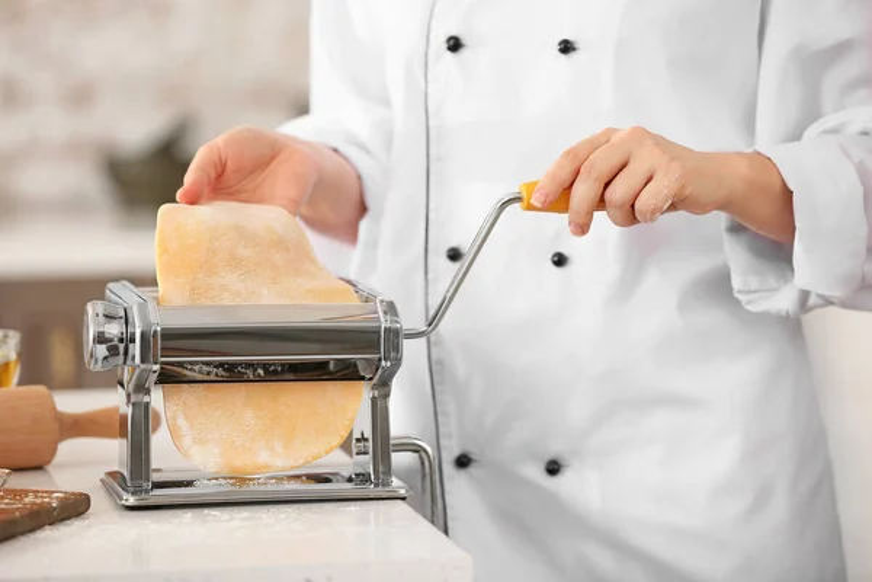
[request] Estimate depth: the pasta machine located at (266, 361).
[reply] 1.22 meters
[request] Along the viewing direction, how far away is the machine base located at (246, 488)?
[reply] 1.23 meters
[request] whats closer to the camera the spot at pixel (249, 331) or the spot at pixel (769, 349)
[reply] the spot at pixel (249, 331)
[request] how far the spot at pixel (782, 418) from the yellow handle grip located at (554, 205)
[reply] 0.31 meters
